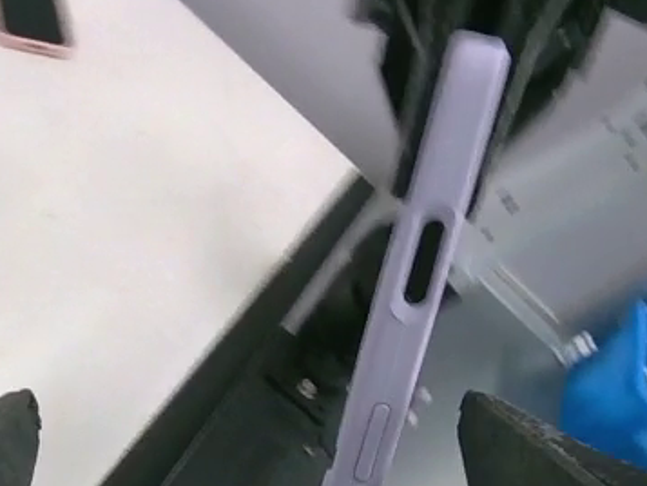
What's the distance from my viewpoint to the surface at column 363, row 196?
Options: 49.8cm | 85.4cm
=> 85.4cm
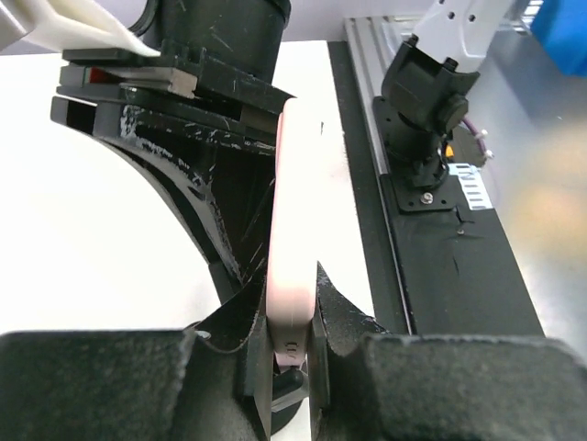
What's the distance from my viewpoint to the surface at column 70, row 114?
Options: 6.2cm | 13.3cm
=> 13.3cm
